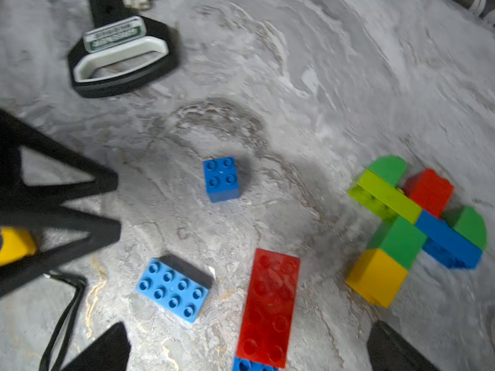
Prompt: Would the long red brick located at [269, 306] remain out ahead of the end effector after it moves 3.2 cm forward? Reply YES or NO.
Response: YES

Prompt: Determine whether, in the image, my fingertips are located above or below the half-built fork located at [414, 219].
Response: below

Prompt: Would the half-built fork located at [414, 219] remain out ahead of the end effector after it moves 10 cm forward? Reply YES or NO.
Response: YES

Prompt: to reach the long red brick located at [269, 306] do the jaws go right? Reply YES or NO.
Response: YES

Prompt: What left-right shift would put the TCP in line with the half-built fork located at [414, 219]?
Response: right: 6.2 in

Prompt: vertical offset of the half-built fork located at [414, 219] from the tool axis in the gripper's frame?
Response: down: 1.4 in

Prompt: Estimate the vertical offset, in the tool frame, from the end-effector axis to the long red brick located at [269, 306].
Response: down: 1.6 in

